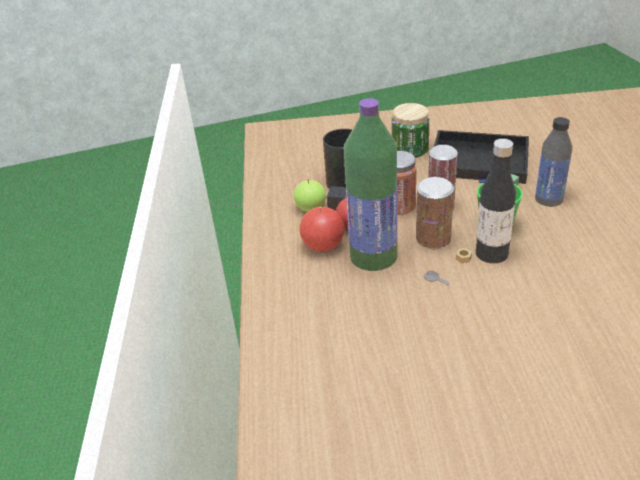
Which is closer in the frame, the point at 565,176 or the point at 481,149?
the point at 565,176

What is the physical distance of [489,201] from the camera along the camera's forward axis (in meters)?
1.156

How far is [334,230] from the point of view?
4.101 ft

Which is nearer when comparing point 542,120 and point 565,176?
point 565,176

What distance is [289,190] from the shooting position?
1466 millimetres

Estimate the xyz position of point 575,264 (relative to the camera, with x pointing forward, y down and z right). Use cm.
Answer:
(121.3, 4.4, 45.7)

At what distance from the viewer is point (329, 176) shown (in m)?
1.433

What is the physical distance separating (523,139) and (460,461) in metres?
0.849

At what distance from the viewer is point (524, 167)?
1.449 metres

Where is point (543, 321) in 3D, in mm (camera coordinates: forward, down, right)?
(1109, 133, 364)

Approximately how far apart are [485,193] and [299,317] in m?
0.378

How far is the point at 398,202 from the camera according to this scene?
4.406 feet

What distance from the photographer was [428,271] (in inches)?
48.15

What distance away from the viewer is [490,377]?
3.368 ft

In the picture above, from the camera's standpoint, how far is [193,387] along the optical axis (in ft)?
4.510

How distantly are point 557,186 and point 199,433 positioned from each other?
859 millimetres

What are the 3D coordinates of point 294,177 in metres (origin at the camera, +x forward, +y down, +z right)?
(1.505, -0.136, -0.055)

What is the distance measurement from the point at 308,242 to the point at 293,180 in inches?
10.67

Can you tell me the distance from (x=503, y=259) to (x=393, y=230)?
0.210 meters

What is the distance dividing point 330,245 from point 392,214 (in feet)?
0.469
